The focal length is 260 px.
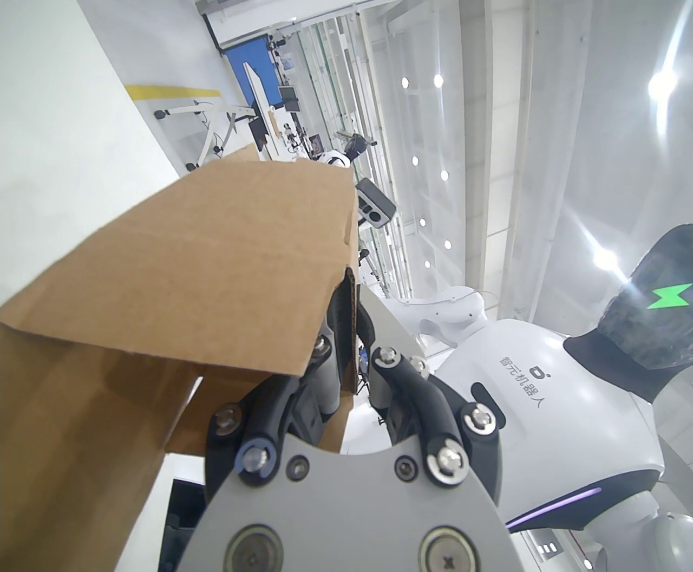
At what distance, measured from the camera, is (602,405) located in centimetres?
30.2

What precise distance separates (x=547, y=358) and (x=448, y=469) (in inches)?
15.75

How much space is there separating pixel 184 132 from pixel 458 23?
431.7 cm

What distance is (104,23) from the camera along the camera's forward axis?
1.47 metres

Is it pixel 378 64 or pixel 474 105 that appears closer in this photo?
pixel 474 105

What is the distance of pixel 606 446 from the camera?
0.899ft

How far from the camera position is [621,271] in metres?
3.56

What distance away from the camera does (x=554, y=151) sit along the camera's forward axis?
372.2cm

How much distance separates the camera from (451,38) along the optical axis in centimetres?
383.2

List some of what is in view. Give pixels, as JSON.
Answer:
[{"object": "carton", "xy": [189, 271]}]

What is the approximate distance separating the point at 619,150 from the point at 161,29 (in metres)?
5.38

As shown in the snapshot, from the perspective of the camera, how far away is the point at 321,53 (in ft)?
16.58

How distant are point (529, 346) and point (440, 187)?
5894 mm

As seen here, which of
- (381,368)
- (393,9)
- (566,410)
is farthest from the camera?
(393,9)

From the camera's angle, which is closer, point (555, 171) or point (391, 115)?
point (555, 171)

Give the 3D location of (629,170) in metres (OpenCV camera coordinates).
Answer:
(3.523, -1.476, 2.991)

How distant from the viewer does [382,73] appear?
501.0 centimetres

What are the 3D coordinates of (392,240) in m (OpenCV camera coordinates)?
(0.970, -1.150, 6.502)
